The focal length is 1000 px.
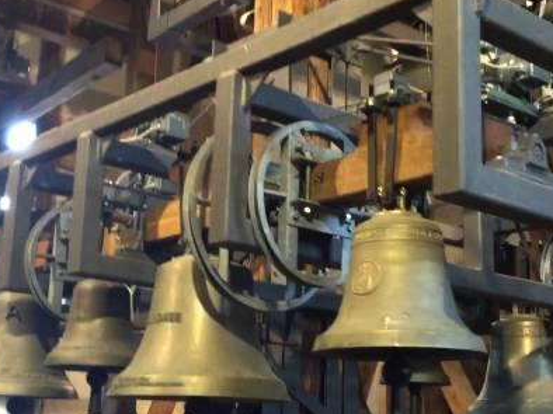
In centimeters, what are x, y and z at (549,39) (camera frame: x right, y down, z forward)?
(40, -25, 150)

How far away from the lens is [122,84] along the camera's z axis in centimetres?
679

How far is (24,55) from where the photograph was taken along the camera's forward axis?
21.4 ft

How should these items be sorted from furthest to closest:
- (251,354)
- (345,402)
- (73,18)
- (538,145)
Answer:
(73,18)
(345,402)
(251,354)
(538,145)

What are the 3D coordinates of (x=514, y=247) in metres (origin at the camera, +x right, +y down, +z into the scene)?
(0.75, 0.13, 3.16)

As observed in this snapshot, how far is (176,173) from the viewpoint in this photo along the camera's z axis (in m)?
5.91

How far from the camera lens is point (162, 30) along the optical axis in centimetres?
337

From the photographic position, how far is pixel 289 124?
76.8 inches

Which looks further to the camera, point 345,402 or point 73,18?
point 73,18

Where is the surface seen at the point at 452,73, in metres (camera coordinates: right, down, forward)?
(0.24, -0.18, 1.37)

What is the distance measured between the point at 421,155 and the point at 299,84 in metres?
1.16

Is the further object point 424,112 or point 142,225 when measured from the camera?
point 142,225

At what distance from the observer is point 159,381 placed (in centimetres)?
184

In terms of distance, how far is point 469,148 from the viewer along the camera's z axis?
1.34 metres

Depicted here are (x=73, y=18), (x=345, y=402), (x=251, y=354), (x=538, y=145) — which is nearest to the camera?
(x=538, y=145)

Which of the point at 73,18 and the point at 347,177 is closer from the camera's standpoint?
the point at 347,177

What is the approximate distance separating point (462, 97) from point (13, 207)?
1.39 metres

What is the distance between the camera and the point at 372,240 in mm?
1724

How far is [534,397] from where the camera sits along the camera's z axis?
2.60 meters

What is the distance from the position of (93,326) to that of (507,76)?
46.8 inches

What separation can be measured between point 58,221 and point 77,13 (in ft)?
10.3

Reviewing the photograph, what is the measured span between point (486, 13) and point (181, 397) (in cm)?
91

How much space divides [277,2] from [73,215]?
3.38 ft
